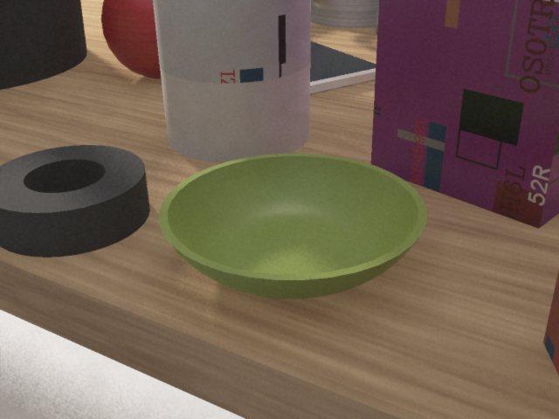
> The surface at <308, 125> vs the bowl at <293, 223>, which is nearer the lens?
The bowl at <293, 223>.
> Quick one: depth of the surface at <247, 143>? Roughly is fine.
About 0.32m.
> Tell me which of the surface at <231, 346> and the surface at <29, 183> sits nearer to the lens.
The surface at <231, 346>.
